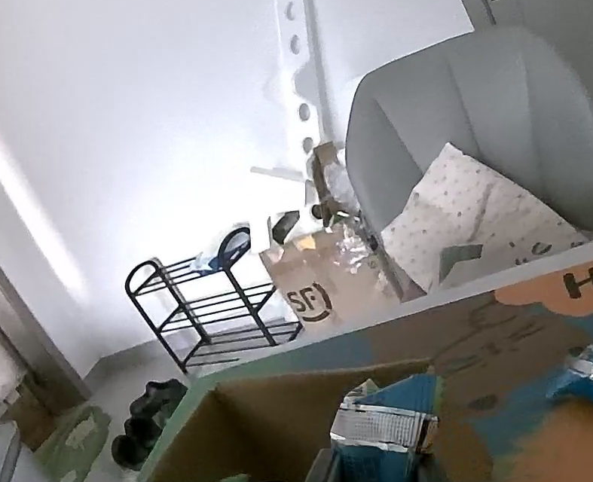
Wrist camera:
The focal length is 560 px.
**Give me the depth of the surface at (394, 431). Reply in plain English.**
It's roughly 130 millimeters from the lens.

**Do you think the surface at (430, 68) or the surface at (206, 296) is closer to the camera? Reply in plain English.**
The surface at (430, 68) is nearer the lens.

**What's the camera depth reading for the surface at (402, 165)? Reply in plain English.**
The camera is 1050 millimeters from the surface at (402, 165).

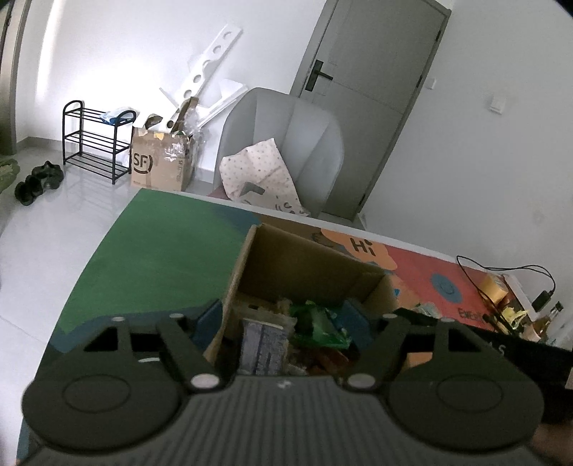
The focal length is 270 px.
**Give me the depth of the surface at (198, 133). Reply in plain English.**
It's roughly 1529 millimeters from the lens.

**Do you think the surface at (436, 228) or the surface at (388, 389) is closer to the camera? Reply in plain English.**
The surface at (388, 389) is nearer the lens.

**What's the camera depth reading for the surface at (184, 36)? Reply in plain English.**
The camera is 1286 millimeters from the surface at (184, 36).

